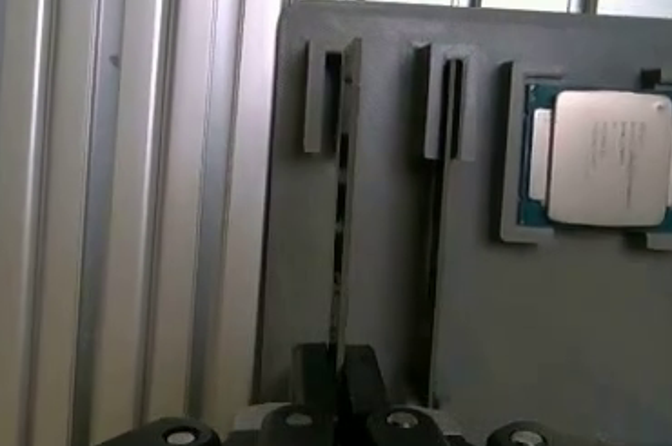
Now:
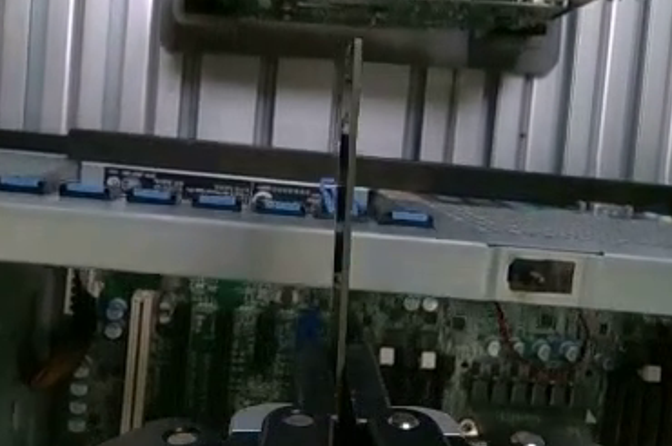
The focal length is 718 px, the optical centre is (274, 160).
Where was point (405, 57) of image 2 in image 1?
out of view
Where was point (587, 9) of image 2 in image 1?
out of view
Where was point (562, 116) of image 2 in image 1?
out of view
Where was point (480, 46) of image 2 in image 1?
out of view
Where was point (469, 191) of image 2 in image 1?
out of view
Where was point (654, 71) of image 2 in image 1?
out of view
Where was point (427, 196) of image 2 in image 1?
out of view
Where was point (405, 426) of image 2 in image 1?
on the gripper
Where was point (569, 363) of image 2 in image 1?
out of view
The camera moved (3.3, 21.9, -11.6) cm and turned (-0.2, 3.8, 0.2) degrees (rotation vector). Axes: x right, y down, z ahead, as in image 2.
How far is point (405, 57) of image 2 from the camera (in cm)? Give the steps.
Match in image 1: out of view, so can't triangulate
Depth ≈ 37.2 cm
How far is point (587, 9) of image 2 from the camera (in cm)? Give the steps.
Match in image 1: out of view, so can't triangulate
Depth ≈ 38.3 cm
